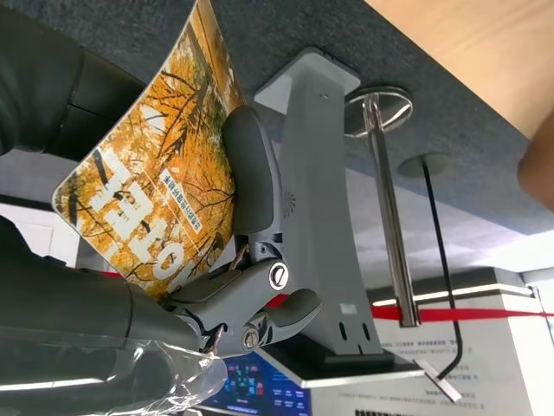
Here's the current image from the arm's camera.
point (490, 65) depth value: 34 cm
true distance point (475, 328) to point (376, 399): 140 cm
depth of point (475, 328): 404 cm
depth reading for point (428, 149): 195 cm
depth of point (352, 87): 145 cm
